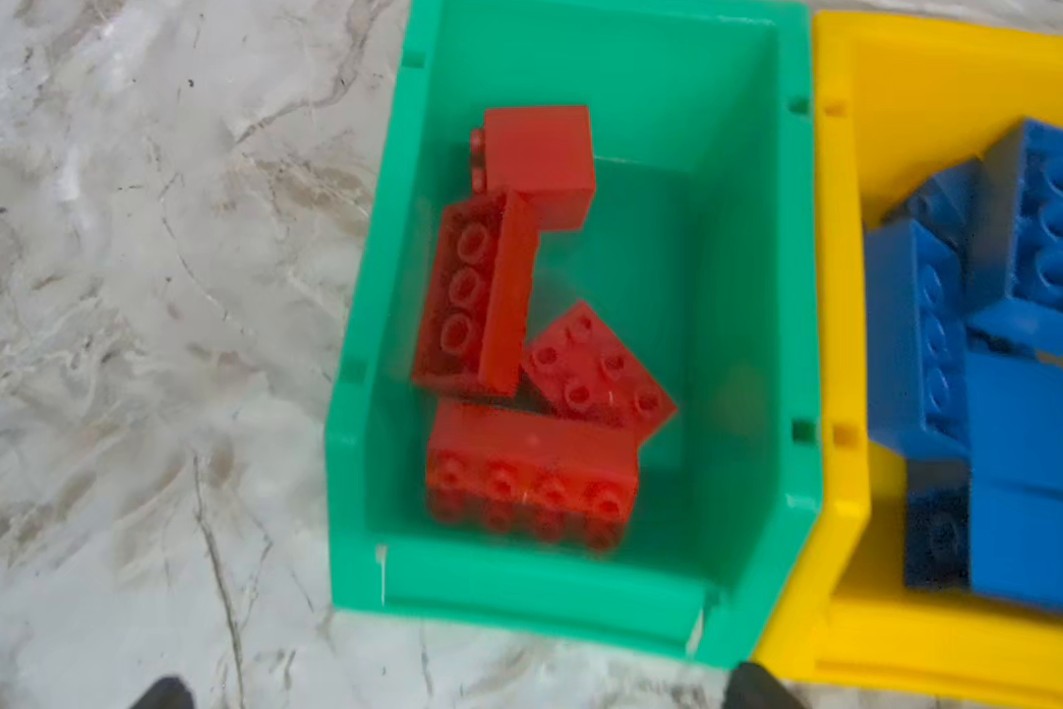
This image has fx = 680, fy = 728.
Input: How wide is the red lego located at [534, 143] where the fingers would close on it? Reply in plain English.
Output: I'd say 1.7 in.
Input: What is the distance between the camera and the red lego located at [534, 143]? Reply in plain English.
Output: I'd say 9.6 in.
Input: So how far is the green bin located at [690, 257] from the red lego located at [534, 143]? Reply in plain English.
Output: Estimated: 3.0 in.
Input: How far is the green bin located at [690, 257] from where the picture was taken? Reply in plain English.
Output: 10.4 in, roughly.
